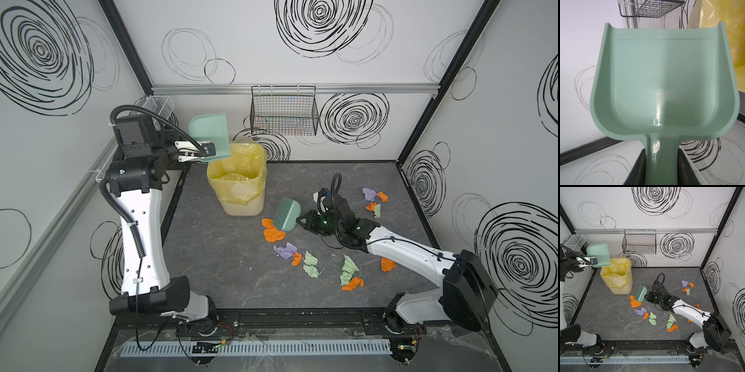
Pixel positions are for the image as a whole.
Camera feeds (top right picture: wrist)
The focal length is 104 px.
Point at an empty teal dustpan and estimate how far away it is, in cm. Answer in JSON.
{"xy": [664, 80], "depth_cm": 12.8}
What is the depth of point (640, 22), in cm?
37.4
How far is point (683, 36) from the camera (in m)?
0.134
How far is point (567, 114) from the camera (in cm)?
36.8
